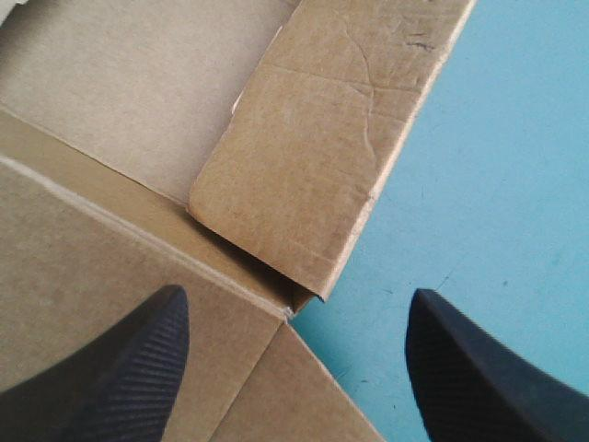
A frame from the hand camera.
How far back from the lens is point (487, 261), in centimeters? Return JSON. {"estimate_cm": 29.1}
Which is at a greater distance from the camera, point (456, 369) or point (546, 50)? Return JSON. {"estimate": "point (546, 50)"}
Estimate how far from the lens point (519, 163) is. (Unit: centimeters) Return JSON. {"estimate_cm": 29.8}
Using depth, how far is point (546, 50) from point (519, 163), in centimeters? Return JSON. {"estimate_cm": 8.0}
